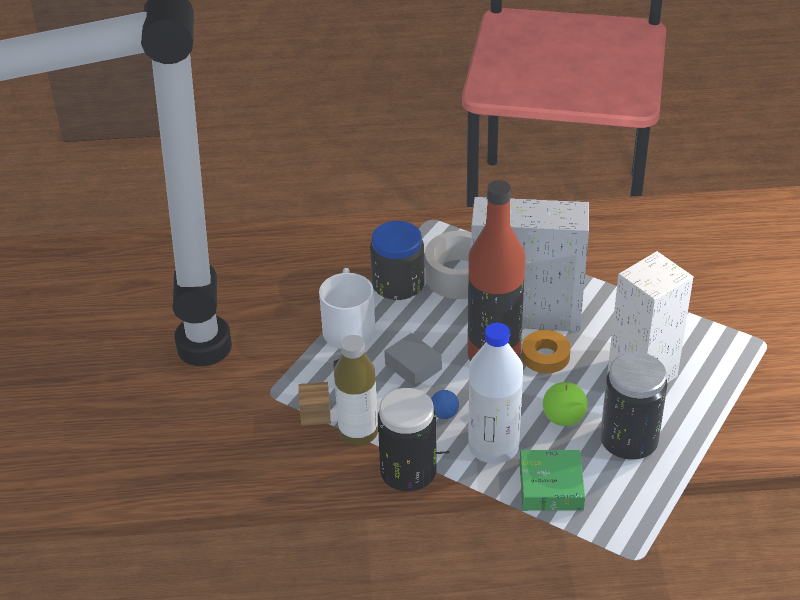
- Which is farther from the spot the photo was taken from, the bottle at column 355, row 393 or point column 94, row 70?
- point column 94, row 70
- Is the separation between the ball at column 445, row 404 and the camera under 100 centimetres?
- no
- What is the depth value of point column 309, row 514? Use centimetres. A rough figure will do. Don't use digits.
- one hundred seventy-nine centimetres
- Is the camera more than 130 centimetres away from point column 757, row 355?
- yes
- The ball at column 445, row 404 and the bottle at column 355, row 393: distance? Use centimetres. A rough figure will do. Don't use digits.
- fourteen centimetres
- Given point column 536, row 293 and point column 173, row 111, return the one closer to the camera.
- point column 173, row 111
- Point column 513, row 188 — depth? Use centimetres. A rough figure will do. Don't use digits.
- three hundred fifty-eight centimetres
